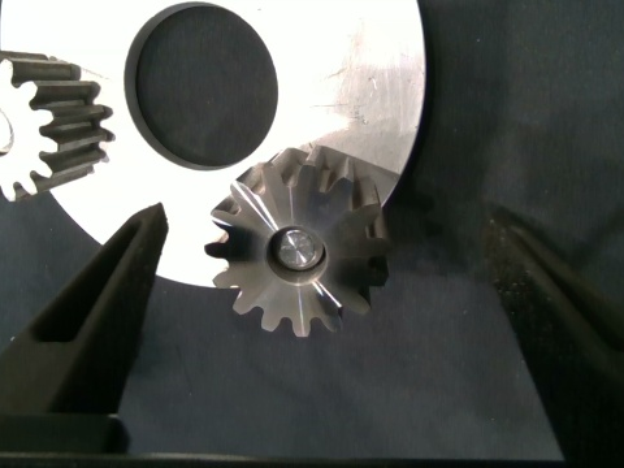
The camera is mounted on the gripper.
What's the z-distance of pixel (321,172) from the camera? Answer in inches. Format: JSON
Answer: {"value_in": 4}
Which of pixel (623,411) and pixel (554,285) is at the greater distance from the camera? Format: JSON
Answer: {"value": "pixel (554,285)"}
Where along the depth axis is pixel (208,282), counting from the camera? Answer in inches. Format: JSON
Answer: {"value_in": 6}
